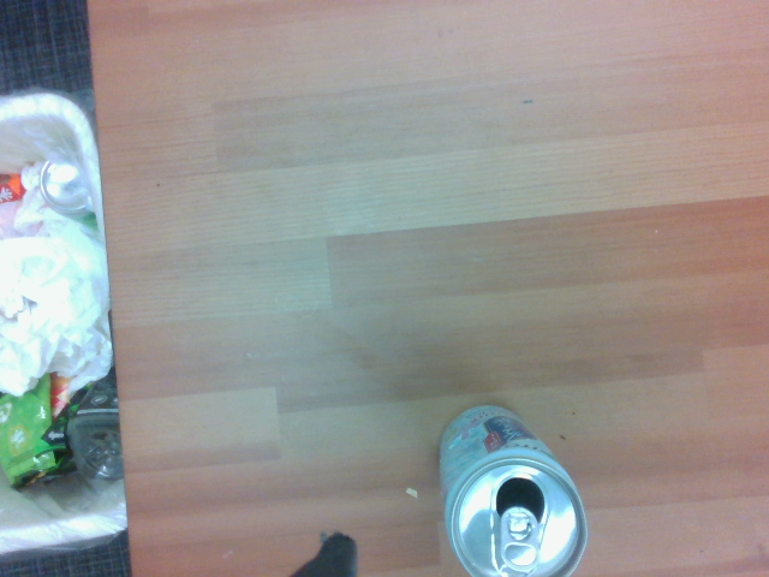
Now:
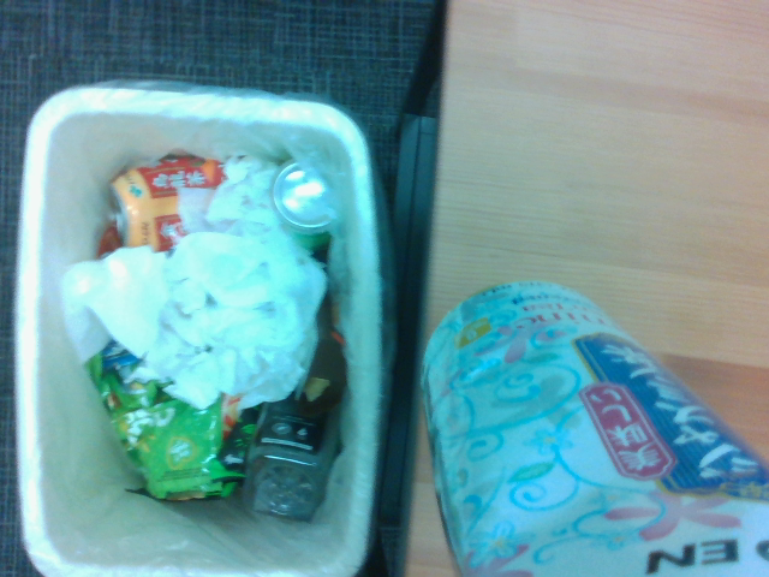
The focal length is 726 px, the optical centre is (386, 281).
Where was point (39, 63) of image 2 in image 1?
out of view
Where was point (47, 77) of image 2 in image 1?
out of view
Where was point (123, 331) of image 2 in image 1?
out of view
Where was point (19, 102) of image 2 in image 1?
out of view
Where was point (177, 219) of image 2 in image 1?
out of view
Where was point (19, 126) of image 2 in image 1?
out of view
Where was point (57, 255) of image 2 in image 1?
out of view
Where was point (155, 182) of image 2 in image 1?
out of view
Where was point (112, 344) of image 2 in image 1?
out of view
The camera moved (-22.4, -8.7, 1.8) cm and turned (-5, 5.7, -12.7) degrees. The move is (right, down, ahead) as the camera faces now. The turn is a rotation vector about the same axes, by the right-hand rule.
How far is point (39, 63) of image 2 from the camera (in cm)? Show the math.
Same point in image 1: out of view, so can't triangulate
Estimated depth: about 102.3 cm
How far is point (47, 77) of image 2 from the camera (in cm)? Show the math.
Same point in image 1: out of view, so can't triangulate
Estimated depth: about 102.4 cm
